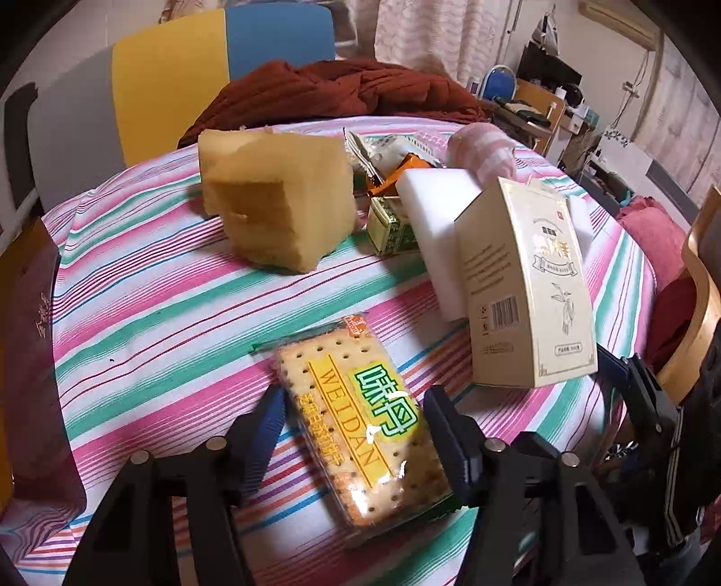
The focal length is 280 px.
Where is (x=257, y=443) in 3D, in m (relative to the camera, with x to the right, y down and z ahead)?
(-0.032, 0.042, 0.080)

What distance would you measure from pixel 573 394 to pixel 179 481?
223 mm

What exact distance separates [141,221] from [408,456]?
0.273 metres

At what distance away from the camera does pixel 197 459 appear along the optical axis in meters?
0.065

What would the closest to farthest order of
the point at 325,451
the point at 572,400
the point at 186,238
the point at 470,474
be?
the point at 470,474 < the point at 325,451 < the point at 572,400 < the point at 186,238

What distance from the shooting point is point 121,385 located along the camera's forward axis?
11.4cm

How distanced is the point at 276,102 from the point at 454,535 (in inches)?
17.28

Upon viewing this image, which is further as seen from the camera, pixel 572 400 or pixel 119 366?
pixel 572 400

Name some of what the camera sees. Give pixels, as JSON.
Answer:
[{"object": "small green packet", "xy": [392, 226]}, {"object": "pink rolled cloth", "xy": [482, 149]}, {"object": "cracker pack", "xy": [361, 433]}, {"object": "white foam block", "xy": [437, 212]}, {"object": "yellow sponge", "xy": [275, 199]}, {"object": "striped bench", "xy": [135, 289]}]

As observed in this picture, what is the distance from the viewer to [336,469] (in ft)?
0.302

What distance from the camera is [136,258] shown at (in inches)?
6.43

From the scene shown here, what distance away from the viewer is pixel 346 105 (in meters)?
0.331

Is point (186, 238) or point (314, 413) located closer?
point (314, 413)

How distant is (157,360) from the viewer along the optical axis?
0.127 metres

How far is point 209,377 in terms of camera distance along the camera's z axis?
0.128m

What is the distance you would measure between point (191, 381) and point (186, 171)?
251 mm

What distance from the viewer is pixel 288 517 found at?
9.6 centimetres

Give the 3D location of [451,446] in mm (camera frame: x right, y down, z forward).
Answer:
(32, 44, 80)
